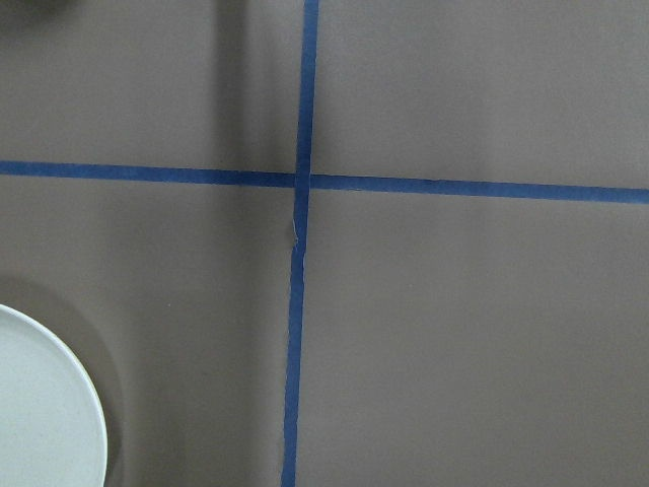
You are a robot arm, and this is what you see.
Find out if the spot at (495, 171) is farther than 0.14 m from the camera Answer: Yes
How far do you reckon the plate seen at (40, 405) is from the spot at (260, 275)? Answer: 0.184 m
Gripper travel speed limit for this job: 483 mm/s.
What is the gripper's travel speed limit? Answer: The gripper's travel speed limit is 483 mm/s.
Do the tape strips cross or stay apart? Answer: They cross
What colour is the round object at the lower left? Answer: White
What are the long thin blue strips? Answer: Strips of tape
